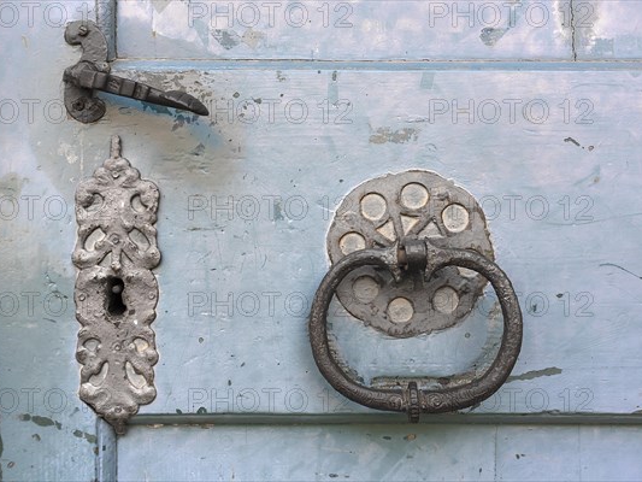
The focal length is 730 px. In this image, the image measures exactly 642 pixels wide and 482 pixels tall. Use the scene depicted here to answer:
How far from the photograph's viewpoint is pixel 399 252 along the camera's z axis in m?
0.68

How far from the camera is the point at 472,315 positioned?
0.73m

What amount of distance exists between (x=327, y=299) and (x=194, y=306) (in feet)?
0.47

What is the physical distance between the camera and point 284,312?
73cm

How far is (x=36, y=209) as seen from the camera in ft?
2.38

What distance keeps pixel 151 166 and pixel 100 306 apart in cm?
15

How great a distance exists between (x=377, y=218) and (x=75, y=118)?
0.32 m

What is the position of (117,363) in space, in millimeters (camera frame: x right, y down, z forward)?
(-203, 122, 723)

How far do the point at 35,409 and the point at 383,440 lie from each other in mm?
353

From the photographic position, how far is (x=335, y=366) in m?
0.68

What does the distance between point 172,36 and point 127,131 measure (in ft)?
0.36

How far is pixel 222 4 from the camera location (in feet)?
2.44

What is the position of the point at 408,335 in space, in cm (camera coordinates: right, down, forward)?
(9, 9, 73)

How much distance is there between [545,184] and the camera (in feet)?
2.42

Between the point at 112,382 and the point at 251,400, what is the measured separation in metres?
0.14

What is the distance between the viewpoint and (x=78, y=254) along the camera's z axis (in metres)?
0.72

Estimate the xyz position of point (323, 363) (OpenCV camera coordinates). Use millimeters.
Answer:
(2, 113, 672)

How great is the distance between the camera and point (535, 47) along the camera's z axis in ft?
2.46
